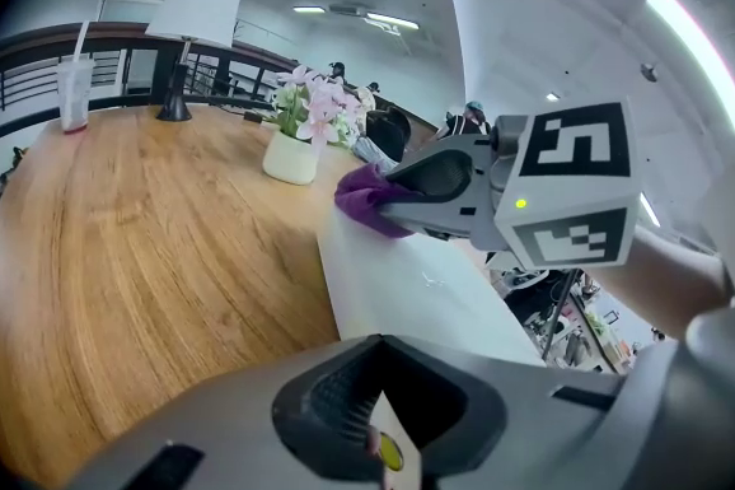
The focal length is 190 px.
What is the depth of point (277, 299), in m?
0.163
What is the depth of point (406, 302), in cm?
14.4
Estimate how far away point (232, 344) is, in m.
0.114
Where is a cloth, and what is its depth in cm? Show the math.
Pixel: (363, 190)
Opposite edges: (365, 224), (391, 184)
Apparent size = sqrt((391 - 365)^2 + (224 - 184)^2) = 48 px
True size ≈ 4.9 cm
Distance = focal length * true size / apparent size = 190 * 4.9 / 48 = 19.4 cm
